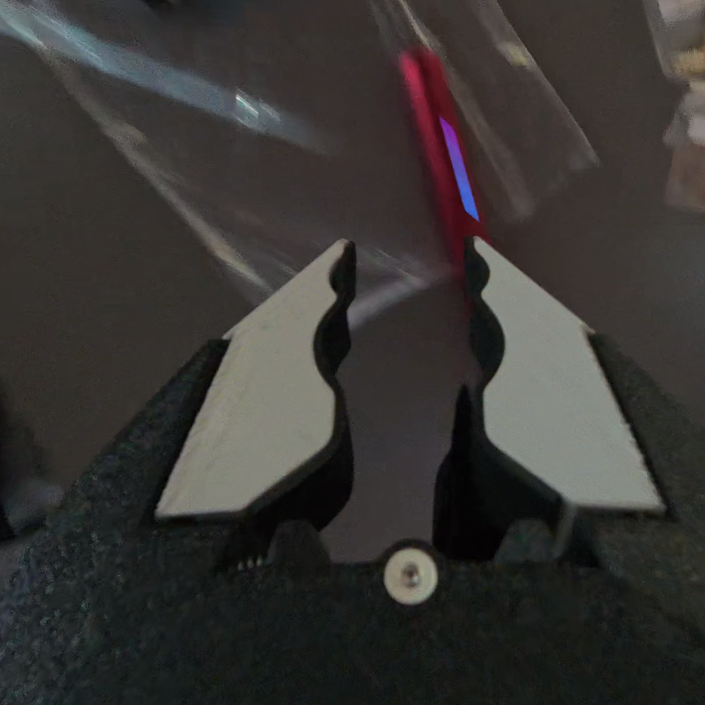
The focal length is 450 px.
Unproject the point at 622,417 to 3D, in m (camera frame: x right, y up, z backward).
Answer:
(0.046, -0.011, -0.072)

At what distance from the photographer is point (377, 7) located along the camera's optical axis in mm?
182

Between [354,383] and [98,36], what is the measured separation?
183 mm

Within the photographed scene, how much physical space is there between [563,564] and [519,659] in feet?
0.084

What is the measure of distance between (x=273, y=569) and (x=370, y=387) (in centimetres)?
16.3

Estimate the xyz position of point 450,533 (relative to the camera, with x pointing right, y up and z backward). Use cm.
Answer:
(5.4, -9.0, -24.1)

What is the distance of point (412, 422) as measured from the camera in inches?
8.81

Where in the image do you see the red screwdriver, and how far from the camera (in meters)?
(436, 152), 0.185 meters

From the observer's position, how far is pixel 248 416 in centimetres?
8.1

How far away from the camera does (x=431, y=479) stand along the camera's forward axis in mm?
229

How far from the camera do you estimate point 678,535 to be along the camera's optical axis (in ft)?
0.188

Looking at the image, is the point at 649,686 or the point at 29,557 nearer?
the point at 649,686

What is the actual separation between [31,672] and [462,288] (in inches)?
7.34

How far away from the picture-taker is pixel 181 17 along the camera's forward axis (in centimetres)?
18.5

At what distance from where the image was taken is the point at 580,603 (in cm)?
5.0

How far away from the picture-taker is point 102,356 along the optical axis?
21.7cm
